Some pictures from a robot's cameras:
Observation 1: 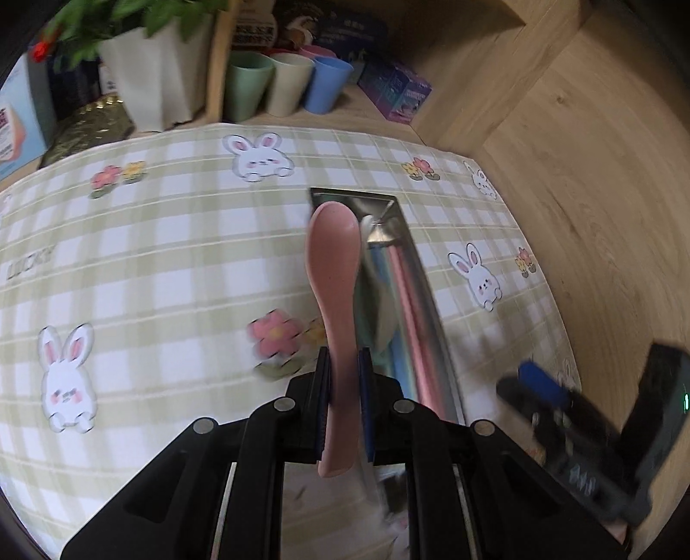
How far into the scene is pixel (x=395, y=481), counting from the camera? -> approx. 181 mm
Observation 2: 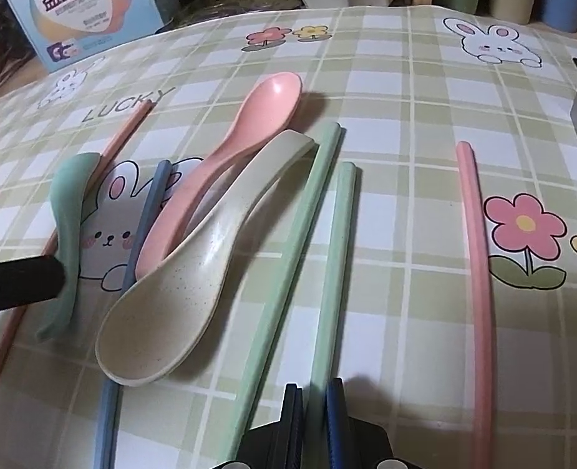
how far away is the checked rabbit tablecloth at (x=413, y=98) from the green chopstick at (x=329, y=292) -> approx. 147 mm
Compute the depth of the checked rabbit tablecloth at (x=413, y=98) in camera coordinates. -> approx. 224 mm
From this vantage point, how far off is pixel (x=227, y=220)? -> approx. 159 mm
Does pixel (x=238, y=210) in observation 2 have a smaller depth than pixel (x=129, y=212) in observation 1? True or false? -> true
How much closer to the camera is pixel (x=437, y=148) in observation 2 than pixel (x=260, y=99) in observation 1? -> 136 mm
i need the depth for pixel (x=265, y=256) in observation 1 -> approx. 232 mm
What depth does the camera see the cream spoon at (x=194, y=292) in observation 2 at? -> approx. 149 mm
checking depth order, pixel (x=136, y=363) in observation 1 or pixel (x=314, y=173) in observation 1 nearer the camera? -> pixel (x=136, y=363) in observation 1
